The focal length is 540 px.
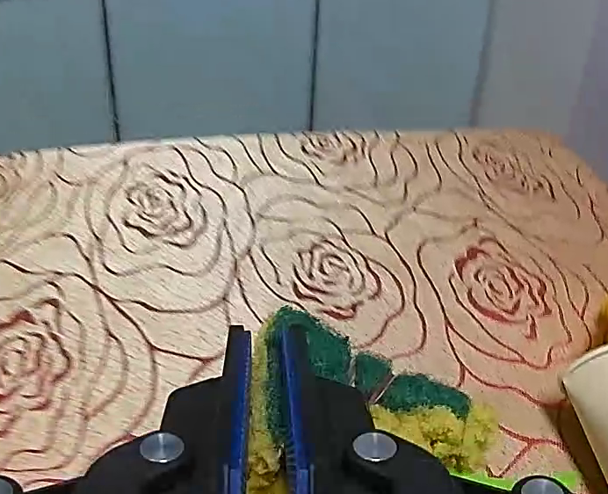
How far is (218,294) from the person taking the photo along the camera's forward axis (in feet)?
0.903

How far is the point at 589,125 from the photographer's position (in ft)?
2.878

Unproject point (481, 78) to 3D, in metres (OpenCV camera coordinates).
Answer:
(0.381, -0.348, 1.065)

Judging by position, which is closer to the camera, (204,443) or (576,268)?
(204,443)

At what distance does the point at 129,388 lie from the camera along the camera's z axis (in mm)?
226

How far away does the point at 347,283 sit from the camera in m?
0.289

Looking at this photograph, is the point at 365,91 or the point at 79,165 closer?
the point at 79,165

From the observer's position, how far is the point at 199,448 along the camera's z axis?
0.078 metres

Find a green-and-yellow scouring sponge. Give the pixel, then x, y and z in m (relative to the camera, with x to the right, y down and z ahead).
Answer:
(399, 402), at (0.022, 0.036, 0.122)

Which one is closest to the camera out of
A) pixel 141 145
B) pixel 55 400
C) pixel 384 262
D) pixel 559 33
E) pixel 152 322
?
pixel 55 400

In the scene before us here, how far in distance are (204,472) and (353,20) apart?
3.107 ft

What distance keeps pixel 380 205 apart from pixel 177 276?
14.0 cm

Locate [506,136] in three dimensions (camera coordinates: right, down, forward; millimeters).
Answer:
(177, -93, 441)

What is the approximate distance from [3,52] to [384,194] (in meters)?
0.722

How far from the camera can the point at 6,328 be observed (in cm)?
24.3

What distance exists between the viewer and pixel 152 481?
0.069m

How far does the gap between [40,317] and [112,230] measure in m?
0.078

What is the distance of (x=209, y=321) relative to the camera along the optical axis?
261 millimetres
